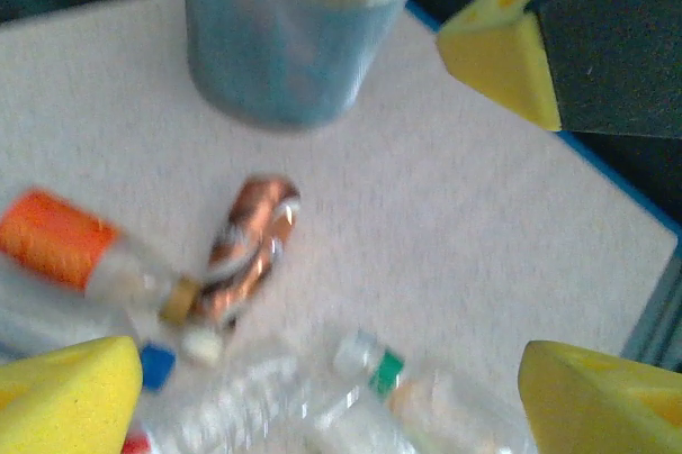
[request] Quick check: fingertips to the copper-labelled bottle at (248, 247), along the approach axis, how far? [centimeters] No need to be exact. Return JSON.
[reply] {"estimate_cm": 23}
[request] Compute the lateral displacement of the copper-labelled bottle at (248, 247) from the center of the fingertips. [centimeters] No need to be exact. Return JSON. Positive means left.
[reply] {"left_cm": 7}
